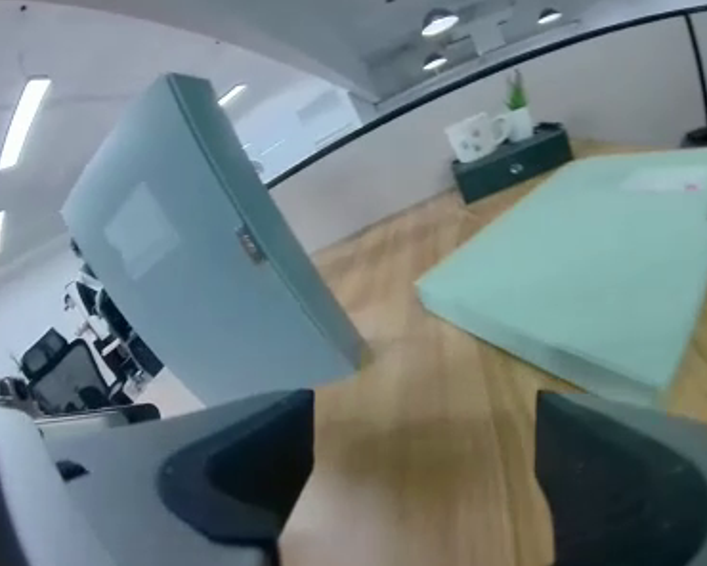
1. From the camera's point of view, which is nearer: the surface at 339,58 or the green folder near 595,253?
It's the green folder near 595,253.
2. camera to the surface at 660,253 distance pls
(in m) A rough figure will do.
Its depth is about 0.12m.
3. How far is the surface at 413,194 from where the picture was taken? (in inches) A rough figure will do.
Around 29in.
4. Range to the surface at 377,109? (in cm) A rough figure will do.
530cm.
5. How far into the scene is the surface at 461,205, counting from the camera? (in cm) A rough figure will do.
Maybe 55cm.
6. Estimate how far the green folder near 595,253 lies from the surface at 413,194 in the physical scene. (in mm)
About 611mm.
